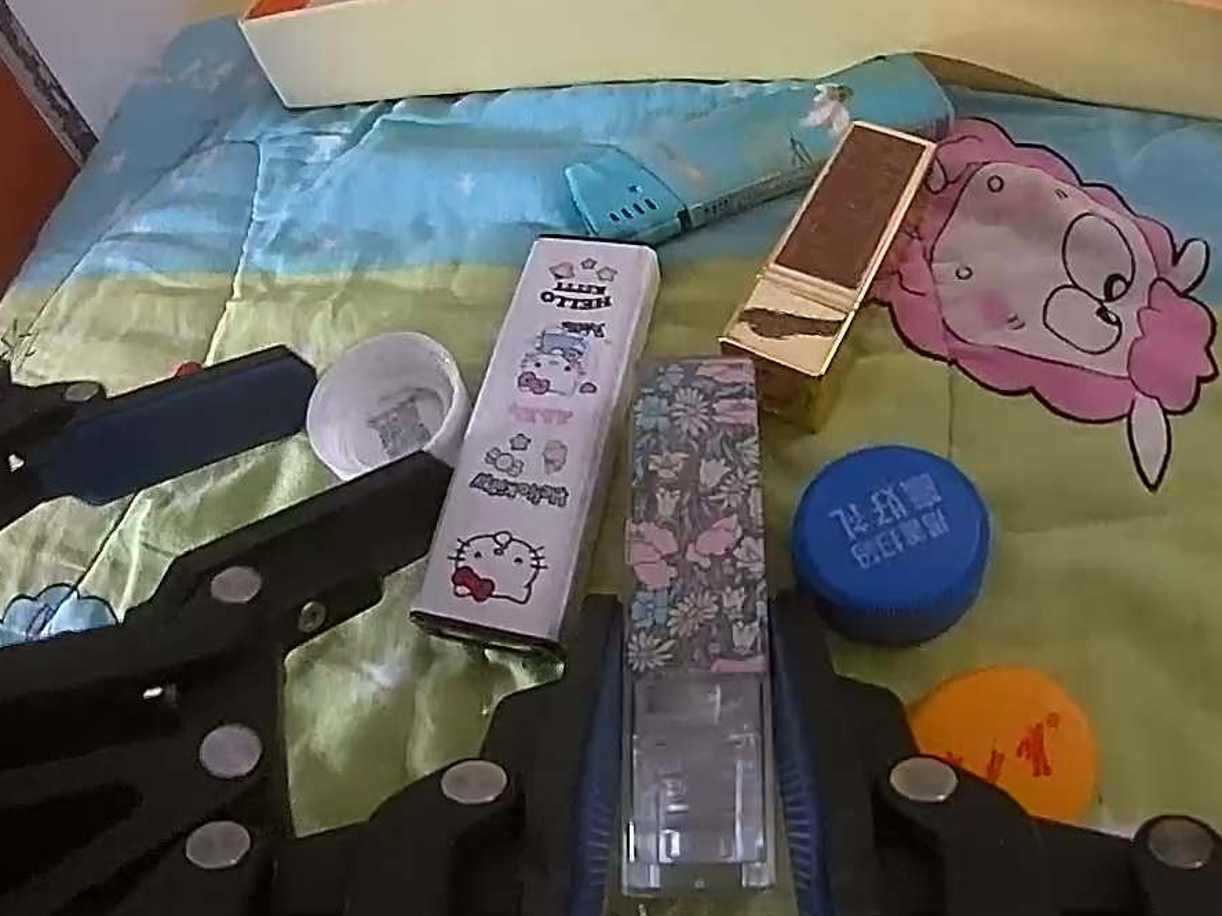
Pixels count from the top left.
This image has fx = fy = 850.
- To spot the blue bottle cap at <892, 528> near the beginning of an edge-to-edge sweep of the photo, should the sweep begin at the right or left edge?
= right
- If a hook dragged the gold box at <830, 280> horizontally until it reached the nearer side edge of the picture, would it move left or right?
= right
